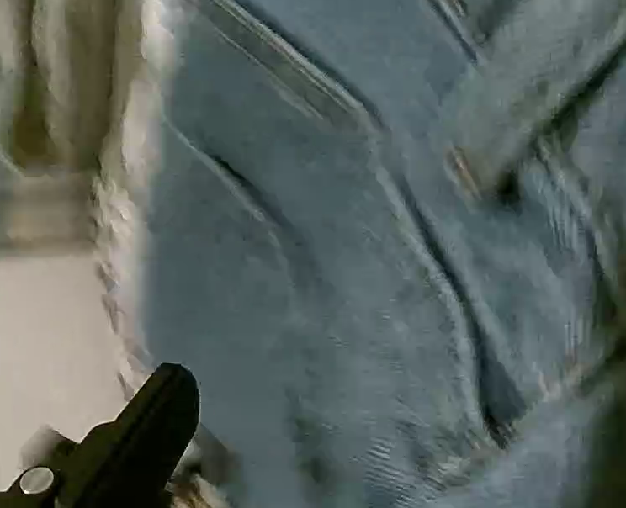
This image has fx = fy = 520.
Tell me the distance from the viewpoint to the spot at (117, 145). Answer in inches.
22.7in
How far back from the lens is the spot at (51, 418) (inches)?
53.1in
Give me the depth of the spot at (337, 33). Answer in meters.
0.149m
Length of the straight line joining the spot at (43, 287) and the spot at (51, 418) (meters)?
0.451m
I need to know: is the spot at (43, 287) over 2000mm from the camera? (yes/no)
no
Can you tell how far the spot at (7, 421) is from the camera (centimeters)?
128.7cm
